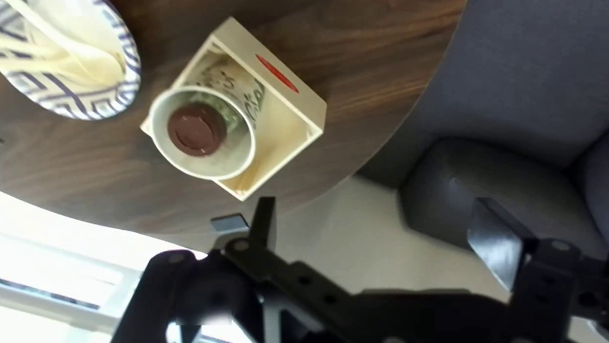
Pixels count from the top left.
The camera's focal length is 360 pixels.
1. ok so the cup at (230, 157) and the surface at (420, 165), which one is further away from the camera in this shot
the surface at (420, 165)
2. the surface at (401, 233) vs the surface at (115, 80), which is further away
the surface at (401, 233)
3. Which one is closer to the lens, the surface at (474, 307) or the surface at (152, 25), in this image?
the surface at (474, 307)
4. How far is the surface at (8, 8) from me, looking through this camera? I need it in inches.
13.4 inches
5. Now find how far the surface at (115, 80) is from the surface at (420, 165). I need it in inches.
38.8 inches
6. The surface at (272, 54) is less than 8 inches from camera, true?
no
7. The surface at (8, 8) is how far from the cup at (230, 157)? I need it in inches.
10.0 inches
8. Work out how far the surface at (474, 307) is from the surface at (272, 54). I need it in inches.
12.8 inches
